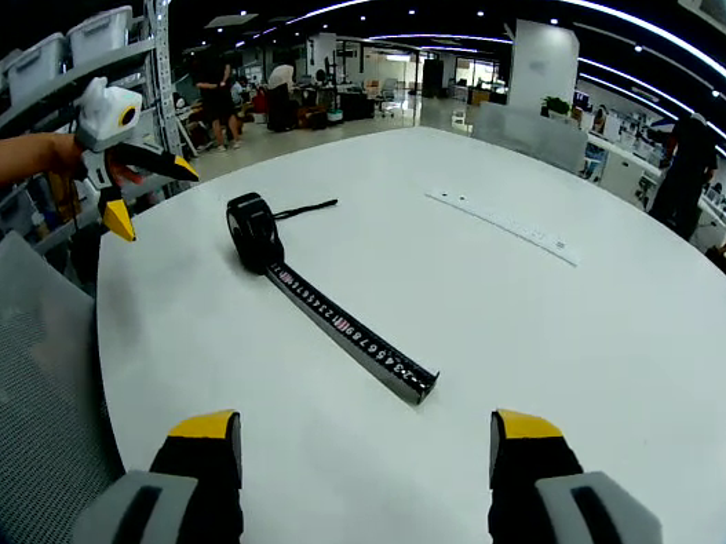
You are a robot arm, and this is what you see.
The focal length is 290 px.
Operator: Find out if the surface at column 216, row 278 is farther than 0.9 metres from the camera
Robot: no
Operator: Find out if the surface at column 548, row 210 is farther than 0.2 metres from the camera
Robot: yes
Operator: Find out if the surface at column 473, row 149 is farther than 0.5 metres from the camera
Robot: yes
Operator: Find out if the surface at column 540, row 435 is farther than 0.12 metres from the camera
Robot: no
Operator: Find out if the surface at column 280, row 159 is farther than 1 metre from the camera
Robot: no
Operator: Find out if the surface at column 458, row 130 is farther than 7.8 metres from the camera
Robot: no
